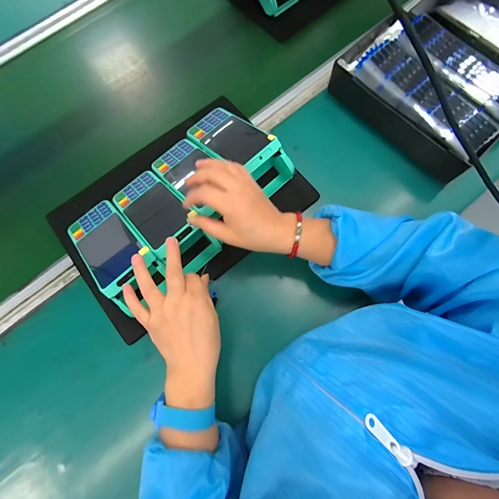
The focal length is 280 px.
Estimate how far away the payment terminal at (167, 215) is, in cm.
40.0
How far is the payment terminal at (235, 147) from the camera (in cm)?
42.1
